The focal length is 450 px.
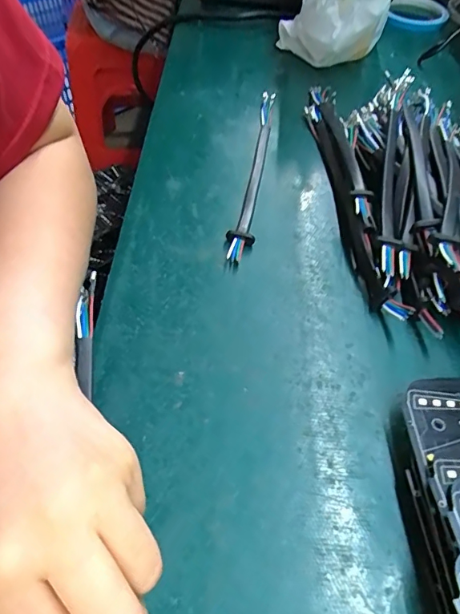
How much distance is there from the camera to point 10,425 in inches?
6.82

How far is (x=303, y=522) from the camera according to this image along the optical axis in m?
0.22

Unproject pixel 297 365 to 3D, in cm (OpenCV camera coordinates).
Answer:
(4.1, 3.5, 27.6)

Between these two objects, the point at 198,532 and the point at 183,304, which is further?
the point at 183,304

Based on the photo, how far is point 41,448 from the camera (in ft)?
0.55

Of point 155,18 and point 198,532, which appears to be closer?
point 198,532

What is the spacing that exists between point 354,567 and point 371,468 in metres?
0.05

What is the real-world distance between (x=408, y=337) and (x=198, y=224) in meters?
0.17

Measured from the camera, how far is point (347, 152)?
14.42 inches

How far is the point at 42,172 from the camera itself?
0.922 ft

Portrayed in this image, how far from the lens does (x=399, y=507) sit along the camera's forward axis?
230mm

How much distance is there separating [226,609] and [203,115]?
38.4 cm

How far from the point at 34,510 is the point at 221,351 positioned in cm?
15.2

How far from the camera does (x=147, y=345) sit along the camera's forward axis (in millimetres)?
276

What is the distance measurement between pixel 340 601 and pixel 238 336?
14.9cm

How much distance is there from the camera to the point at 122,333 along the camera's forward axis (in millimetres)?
280

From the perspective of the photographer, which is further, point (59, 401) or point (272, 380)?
point (272, 380)

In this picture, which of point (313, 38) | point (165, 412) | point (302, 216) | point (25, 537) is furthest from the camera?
point (313, 38)

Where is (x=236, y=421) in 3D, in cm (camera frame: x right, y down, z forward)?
(0.4, 6.4, 25.4)

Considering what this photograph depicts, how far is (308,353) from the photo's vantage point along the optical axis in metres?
0.28

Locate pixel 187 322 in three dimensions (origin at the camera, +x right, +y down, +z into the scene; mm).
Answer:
(-27, 10, 291)

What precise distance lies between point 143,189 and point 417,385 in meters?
0.24

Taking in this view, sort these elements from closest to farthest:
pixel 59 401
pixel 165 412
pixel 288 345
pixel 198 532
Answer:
pixel 59 401 < pixel 198 532 < pixel 165 412 < pixel 288 345
